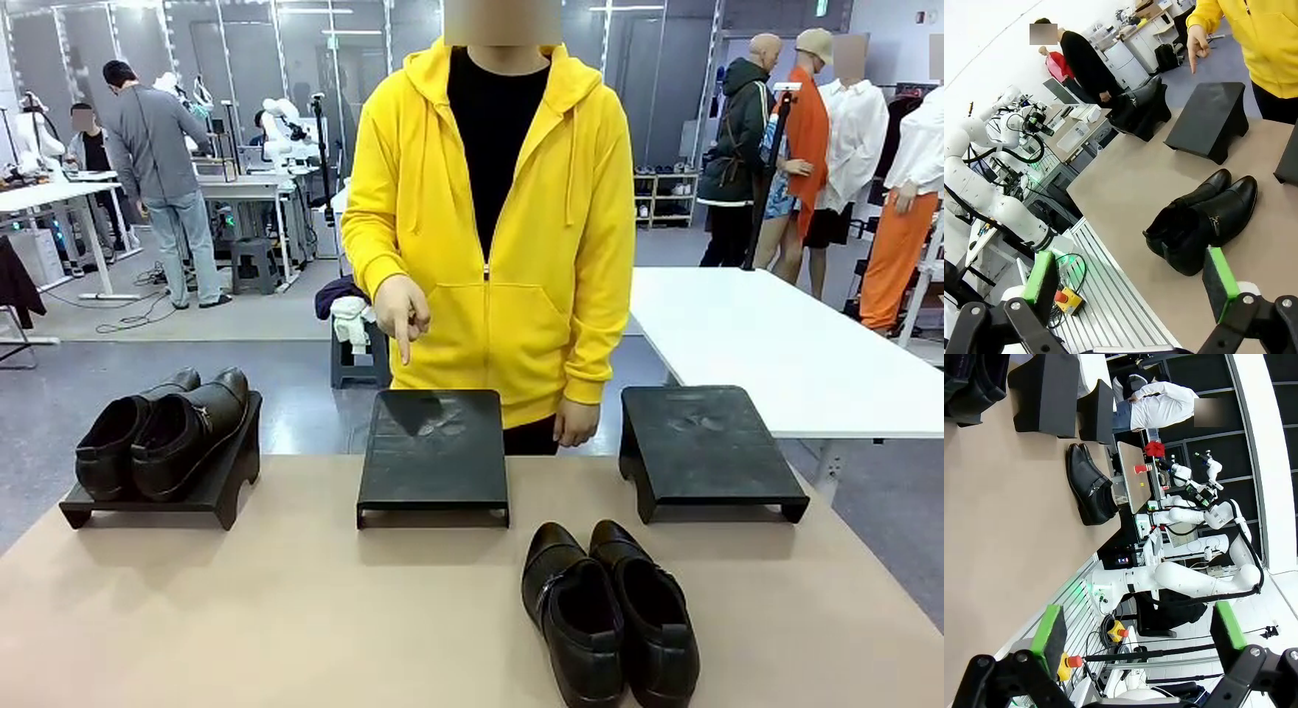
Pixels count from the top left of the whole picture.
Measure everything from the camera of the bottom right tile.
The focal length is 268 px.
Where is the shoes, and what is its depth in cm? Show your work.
Location: (1089, 485)
Edge pixels: (1077, 444), (1104, 522)
Size in pixels = sqrt((1104 - 1077)^2 + (522 - 444)^2) = 83 px
True size ≈ 26.5 cm
Depth = focal length * true size / size in pixels = 268 * 26.5 / 83 = 85.6 cm
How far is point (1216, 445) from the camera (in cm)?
394.3
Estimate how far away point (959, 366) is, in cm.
20.3
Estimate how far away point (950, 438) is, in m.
0.343
